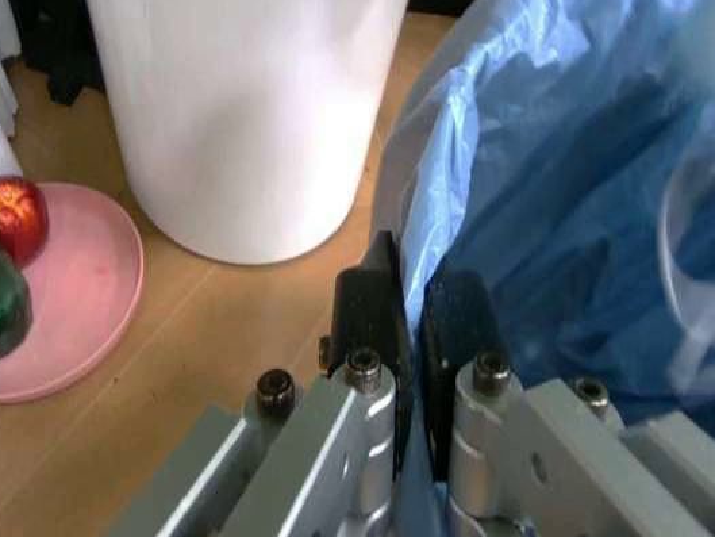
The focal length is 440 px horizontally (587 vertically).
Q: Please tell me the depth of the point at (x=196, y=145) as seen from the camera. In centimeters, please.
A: 45.0
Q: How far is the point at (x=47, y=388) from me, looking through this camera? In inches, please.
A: 17.0
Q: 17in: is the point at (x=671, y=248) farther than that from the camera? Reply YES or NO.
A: NO
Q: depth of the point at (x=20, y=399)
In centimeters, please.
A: 42.4
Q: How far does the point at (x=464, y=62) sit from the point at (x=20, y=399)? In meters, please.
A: 0.484
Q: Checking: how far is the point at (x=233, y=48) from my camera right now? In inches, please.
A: 14.9
